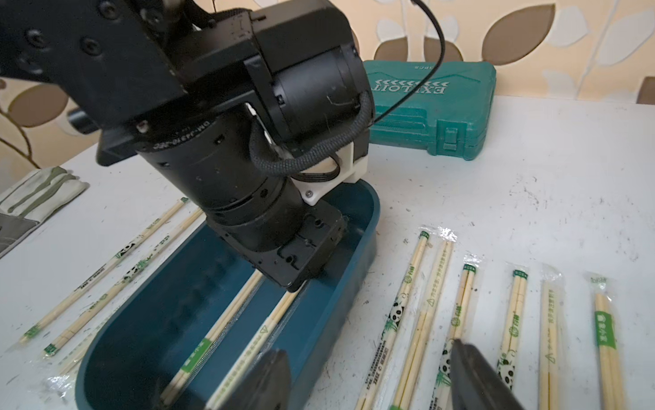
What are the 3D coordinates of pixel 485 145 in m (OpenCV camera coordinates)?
(0.227, -0.080, 0.401)

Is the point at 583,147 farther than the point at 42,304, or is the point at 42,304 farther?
the point at 42,304

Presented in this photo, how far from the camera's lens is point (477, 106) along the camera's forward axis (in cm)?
37.6

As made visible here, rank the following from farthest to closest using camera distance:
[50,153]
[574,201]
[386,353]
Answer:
[50,153]
[574,201]
[386,353]

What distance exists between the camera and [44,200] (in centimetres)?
54.8

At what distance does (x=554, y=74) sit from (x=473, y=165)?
23.8 cm

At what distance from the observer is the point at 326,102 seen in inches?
6.11

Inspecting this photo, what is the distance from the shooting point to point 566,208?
299 mm

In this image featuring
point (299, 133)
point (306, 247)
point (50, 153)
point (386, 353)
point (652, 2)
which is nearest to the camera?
point (299, 133)

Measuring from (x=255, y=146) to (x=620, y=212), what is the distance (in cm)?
36.6

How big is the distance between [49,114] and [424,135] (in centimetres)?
72.8

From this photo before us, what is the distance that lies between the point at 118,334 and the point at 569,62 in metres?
0.646

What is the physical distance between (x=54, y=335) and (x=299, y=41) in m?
0.395

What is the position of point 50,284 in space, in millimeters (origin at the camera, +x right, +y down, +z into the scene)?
(-331, 89, 411)

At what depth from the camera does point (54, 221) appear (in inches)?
19.99

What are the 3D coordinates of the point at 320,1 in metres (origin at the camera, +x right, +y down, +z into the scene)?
(-0.002, -0.094, 0.147)

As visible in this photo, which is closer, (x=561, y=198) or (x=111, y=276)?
(x=561, y=198)

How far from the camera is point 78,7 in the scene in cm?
11.2

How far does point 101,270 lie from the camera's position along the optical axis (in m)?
0.407

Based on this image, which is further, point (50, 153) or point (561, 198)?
point (50, 153)

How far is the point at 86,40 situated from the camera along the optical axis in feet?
0.387

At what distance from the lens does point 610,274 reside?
243mm

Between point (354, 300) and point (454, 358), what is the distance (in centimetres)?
20.7
